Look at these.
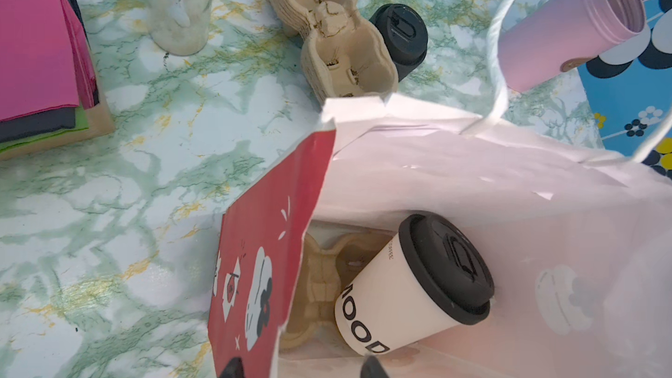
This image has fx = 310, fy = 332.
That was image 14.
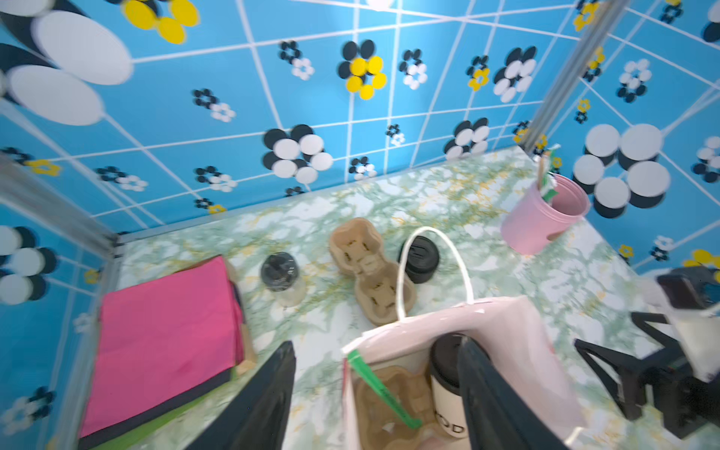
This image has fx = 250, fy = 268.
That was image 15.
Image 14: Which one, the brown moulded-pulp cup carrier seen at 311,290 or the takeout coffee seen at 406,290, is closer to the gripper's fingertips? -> takeout coffee
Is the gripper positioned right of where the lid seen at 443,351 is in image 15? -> No.
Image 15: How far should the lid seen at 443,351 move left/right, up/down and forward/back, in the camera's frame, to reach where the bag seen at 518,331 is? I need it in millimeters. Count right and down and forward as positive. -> 71, -56, -64
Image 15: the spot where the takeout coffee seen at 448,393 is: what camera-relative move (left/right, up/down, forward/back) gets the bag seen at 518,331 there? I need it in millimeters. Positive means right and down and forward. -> -71, 94, 37
